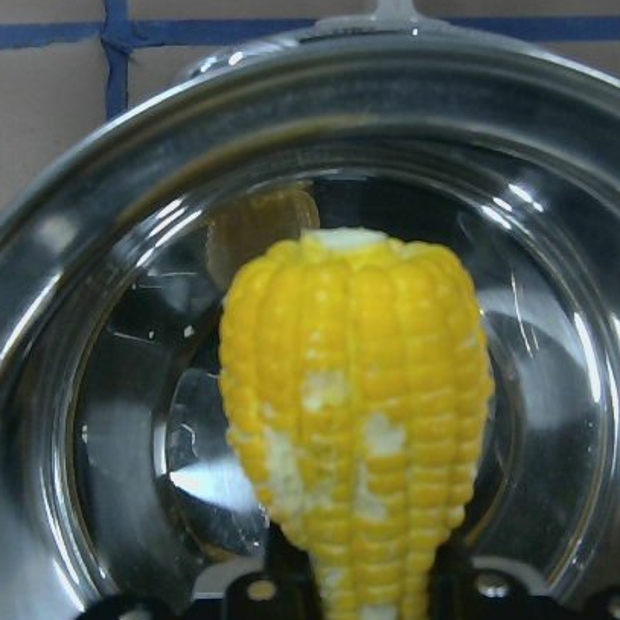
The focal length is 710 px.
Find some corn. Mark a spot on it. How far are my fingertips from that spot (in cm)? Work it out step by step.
Where the fingertips would meet: at (354, 530), depth ~ 16.0 cm
Corn: at (354, 380), depth ~ 12.3 cm
Ahead = object depth - fingertip depth = 12.3 - 16.0 = -3.7 cm
Right of the fingertips ~ -0.3 cm
Down from the fingertips ~ -4.0 cm
Straight-line distance = sqrt(ahead**2 + right**2 + down**2) = sqrt((-3.7)**2 + (-0.3)**2 + (-4.0)**2) = 5.5 cm
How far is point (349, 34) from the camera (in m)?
0.151
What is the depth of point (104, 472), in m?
0.229
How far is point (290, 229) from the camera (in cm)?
21.4
